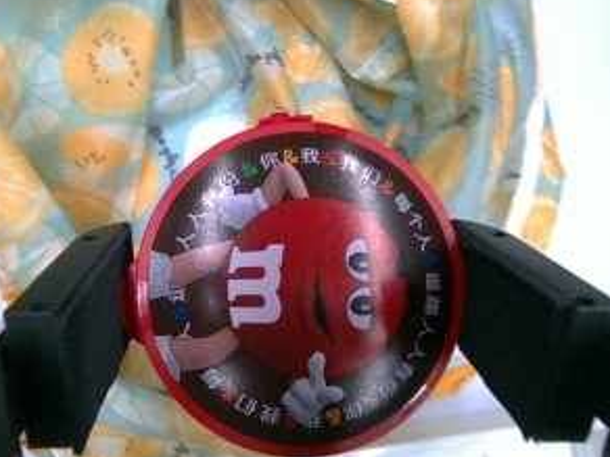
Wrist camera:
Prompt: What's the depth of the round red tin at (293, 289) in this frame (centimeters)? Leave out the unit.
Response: 8.5

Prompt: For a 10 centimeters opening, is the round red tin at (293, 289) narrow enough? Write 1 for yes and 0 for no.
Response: 1

